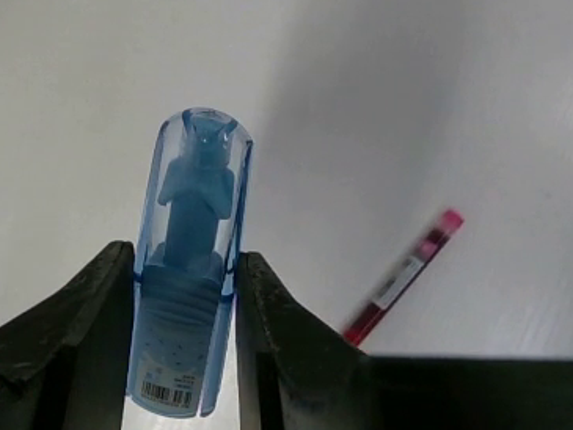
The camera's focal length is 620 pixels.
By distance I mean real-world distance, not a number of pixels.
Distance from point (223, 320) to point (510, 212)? 21.0 centimeters
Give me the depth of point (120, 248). 14.0 centimeters
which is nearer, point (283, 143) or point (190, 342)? point (190, 342)
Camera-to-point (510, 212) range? 31.3 centimeters
